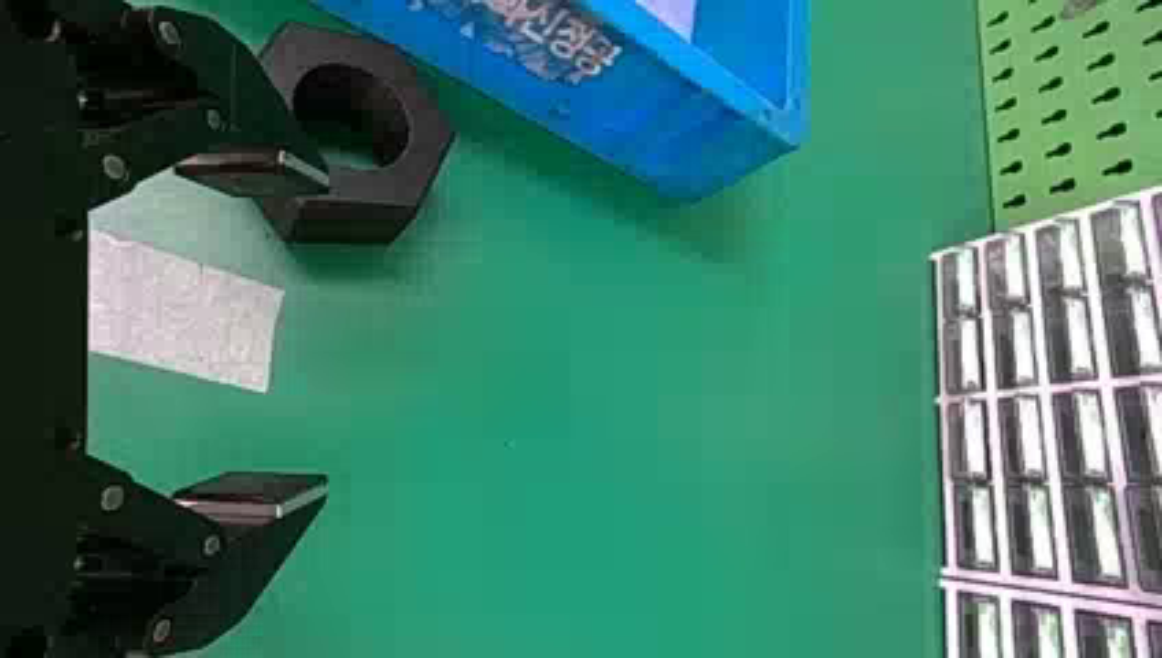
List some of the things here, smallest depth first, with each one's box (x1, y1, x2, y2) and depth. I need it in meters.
1. white paper sheet: [90, 230, 285, 392], 0.248 m
2. black hexagonal nut: [258, 22, 455, 244], 0.278 m
3. blue plastic crate: [315, 0, 808, 200], 0.343 m
4. green perforated panel: [978, 0, 1162, 228], 0.706 m

